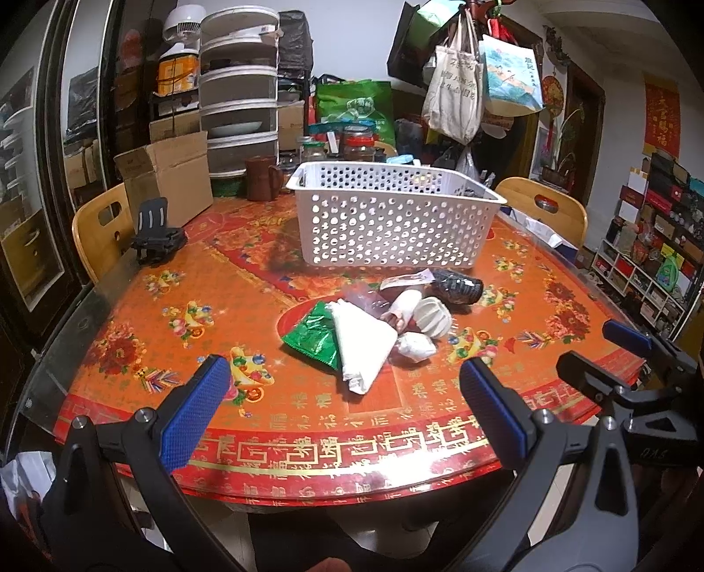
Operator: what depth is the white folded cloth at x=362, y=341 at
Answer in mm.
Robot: Approximately 241 millimetres.
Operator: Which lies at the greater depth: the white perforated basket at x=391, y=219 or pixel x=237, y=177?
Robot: My answer is pixel x=237, y=177.
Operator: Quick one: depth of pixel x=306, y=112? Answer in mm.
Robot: It's about 1062 millimetres away.
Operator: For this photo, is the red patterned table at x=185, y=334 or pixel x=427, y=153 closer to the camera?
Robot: The red patterned table at x=185, y=334 is nearer the lens.
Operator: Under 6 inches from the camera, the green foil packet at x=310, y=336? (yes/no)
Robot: no
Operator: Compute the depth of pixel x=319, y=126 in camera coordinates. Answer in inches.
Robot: The depth is 44.3 inches.
